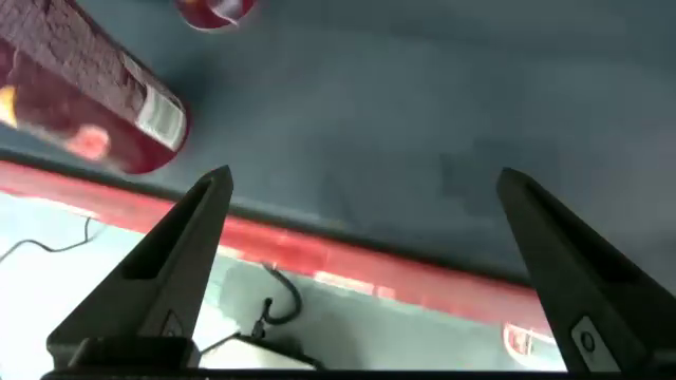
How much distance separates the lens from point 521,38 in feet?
0.711

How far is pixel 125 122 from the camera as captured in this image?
0.179m

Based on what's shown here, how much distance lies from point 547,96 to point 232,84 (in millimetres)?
198

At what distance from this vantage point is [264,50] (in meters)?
0.240

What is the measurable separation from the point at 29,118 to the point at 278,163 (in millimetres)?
117

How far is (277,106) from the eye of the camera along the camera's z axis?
0.740 feet

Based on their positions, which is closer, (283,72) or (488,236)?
(488,236)

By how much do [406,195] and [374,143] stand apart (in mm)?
38

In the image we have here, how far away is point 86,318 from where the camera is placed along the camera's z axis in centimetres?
6.5

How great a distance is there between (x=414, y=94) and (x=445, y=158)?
0.151ft

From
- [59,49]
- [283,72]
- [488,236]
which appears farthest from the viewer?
[283,72]

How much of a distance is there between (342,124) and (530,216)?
0.445ft

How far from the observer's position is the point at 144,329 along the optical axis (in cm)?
6.5

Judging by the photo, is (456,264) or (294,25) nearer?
(456,264)

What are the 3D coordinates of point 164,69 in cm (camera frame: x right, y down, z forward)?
(-12.4, -8.7, 25.0)

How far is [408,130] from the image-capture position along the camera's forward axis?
0.208 meters

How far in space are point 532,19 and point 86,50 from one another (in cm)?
24.8

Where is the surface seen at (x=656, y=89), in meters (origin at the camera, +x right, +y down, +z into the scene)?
(0.181, -0.057, 0.197)

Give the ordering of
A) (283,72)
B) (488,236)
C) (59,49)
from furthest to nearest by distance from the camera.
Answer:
1. (283,72)
2. (488,236)
3. (59,49)

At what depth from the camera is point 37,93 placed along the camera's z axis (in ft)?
0.459

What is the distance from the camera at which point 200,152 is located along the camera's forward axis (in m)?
0.224

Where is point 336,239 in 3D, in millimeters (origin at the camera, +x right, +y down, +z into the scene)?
(0, 28, 200)
